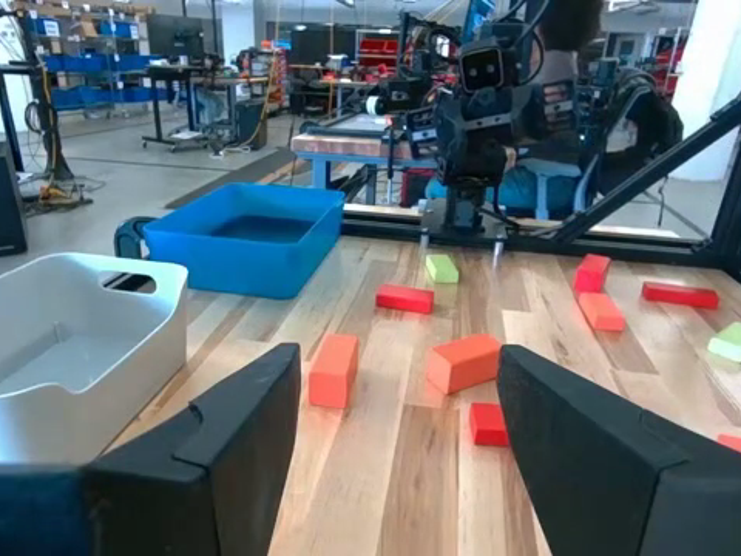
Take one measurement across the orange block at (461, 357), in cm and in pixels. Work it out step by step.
Real size ≈ 3.9 cm
Edge pixels: (456, 340), (471, 385)
Size in pixels = √((471 − 456)² + (385 − 340)²) = 47 px
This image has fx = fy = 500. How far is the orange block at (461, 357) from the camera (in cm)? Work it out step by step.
Depth = focal length × real size ÷ size in pixels = 500 × 3.9 ÷ 47 = 41.5 cm
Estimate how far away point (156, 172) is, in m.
4.438
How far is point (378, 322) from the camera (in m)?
0.518
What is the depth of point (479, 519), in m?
0.294
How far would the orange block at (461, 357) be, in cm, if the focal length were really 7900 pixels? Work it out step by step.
Depth = focal length × real size ÷ size in pixels = 7900 × 3.9 ÷ 47 = 655.5 cm
